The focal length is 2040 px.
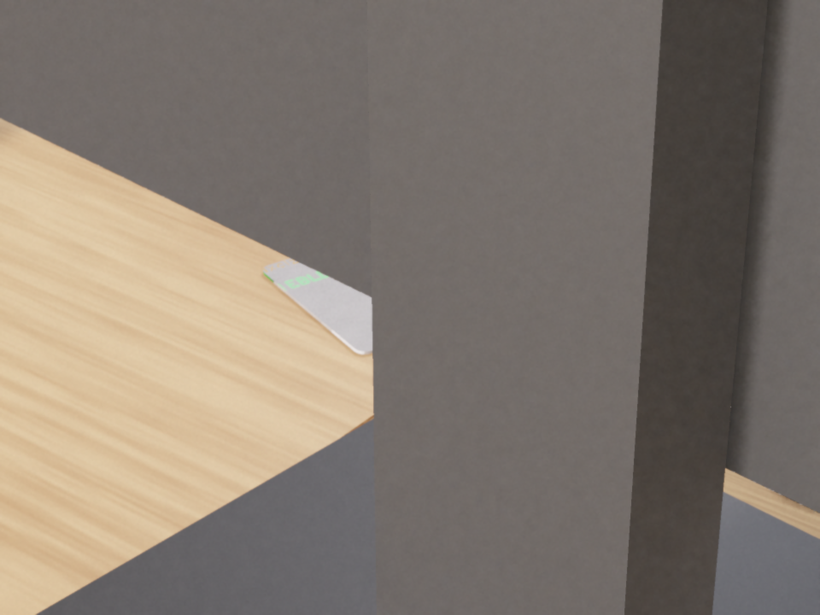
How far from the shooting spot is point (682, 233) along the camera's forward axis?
11.58 inches

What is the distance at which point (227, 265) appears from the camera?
57.0cm

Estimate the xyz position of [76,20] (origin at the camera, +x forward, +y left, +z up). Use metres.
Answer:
(0.413, 0.067, 0.058)

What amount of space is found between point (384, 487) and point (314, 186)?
0.061 m

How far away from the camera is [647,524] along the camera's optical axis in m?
0.317

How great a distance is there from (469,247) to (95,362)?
0.758ft

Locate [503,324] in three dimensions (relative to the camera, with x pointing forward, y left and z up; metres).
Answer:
(0.316, -0.014, -0.003)

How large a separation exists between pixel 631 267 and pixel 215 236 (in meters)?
0.306

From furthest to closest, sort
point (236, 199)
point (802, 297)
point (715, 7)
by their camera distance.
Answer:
point (236, 199) → point (802, 297) → point (715, 7)

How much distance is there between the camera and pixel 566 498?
1.053ft

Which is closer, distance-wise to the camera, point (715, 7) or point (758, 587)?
point (715, 7)

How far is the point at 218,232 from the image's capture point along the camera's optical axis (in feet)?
1.924

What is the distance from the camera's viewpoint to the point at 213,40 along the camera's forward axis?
0.384 m

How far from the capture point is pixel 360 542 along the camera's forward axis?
444 mm

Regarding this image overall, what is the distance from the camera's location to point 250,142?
388mm

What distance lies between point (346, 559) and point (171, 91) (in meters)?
0.109

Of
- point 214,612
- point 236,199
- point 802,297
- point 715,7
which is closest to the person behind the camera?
point 715,7

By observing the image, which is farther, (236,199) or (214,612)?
(214,612)

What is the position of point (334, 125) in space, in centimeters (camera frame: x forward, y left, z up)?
(36.8, 1.4, 3.3)

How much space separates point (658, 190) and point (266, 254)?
0.983 ft

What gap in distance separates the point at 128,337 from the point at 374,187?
224mm

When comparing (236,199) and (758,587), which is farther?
(758,587)

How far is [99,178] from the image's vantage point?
616 mm
